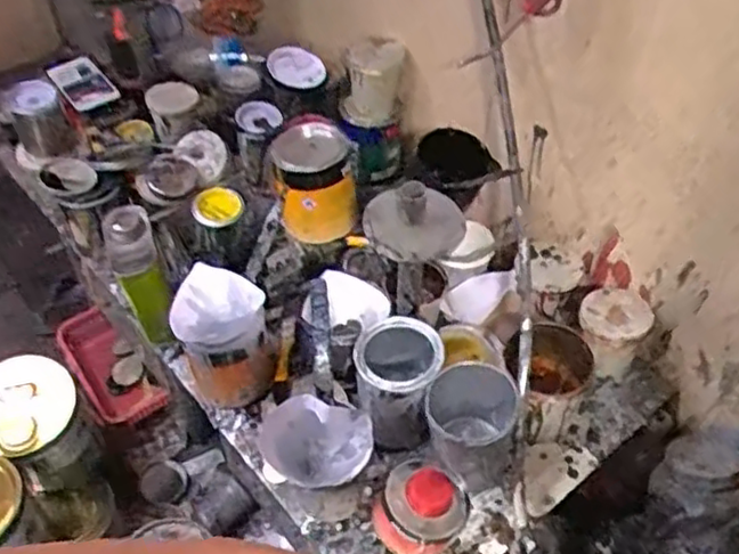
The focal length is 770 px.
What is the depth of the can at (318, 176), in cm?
105.6
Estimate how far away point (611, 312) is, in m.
0.992
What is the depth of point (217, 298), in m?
0.900
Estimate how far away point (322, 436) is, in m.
0.830
